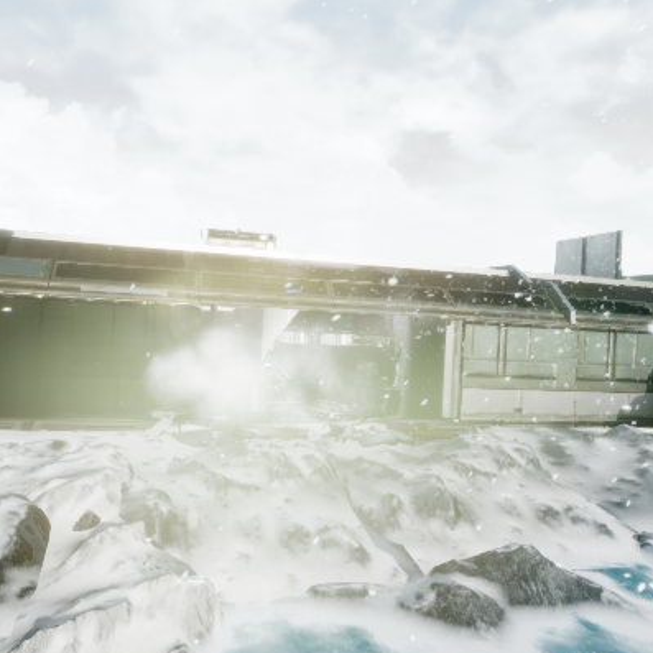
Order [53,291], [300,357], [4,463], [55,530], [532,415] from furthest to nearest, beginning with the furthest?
[300,357]
[532,415]
[53,291]
[4,463]
[55,530]

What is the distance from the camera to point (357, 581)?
7530 millimetres

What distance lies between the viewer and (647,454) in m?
12.9

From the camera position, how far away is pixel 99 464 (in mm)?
8335

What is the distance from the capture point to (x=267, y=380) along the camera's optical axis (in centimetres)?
1272

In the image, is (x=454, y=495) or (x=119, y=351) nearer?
(x=454, y=495)

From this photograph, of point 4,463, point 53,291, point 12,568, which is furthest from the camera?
point 53,291

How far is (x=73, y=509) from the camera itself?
718cm

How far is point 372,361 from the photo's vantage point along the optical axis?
2325 cm

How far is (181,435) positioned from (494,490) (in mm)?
6341

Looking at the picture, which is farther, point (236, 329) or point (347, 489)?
point (236, 329)

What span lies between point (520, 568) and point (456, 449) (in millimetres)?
3827

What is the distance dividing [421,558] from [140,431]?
634 centimetres

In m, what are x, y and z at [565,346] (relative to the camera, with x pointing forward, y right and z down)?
(15.99, 6.64, 0.55)

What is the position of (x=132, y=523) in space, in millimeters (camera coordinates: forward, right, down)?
(6927, -2654, 2677)

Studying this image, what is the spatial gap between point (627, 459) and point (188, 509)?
398 inches

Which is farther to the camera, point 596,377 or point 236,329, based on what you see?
point 596,377

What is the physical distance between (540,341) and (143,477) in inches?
458

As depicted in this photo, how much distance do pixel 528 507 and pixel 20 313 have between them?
36.6 feet

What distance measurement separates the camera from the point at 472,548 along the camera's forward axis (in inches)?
353

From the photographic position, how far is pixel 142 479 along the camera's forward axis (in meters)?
8.28

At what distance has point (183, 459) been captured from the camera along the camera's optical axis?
9.84 metres

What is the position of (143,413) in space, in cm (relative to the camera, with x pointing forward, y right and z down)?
(1215, -440, 209)
